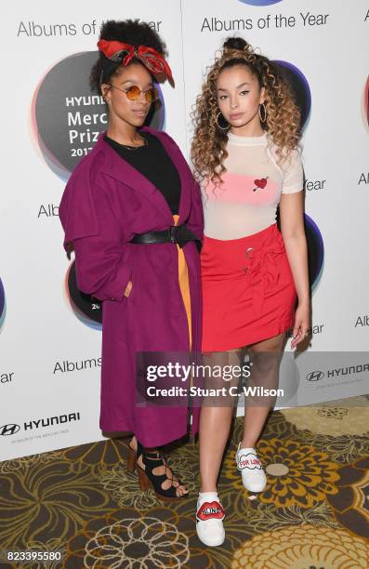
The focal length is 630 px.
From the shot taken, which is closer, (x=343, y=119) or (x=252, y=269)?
(x=252, y=269)

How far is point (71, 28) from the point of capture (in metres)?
2.55

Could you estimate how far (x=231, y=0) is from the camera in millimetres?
2691

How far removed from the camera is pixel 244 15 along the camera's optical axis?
2.72 m

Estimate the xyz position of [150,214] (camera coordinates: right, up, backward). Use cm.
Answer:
(-13, 26, -232)

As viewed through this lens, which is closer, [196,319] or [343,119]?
[196,319]

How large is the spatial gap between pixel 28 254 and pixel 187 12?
1.23 meters

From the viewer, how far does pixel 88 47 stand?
2.59m

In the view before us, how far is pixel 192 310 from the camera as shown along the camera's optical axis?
8.02 ft

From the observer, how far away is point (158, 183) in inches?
92.1

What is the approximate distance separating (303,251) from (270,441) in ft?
3.36

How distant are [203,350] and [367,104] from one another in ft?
4.90

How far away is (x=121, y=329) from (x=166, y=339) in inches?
7.7

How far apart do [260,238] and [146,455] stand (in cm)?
104

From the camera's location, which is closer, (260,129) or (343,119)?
(260,129)

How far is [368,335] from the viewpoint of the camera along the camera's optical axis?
342cm

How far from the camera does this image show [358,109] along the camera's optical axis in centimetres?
304

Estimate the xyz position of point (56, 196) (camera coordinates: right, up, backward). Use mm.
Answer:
(-555, 380, -2738)

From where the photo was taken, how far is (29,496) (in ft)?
8.91

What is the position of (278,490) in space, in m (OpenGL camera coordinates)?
(0.40, -0.87, -2.68)

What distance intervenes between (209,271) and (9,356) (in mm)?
1033
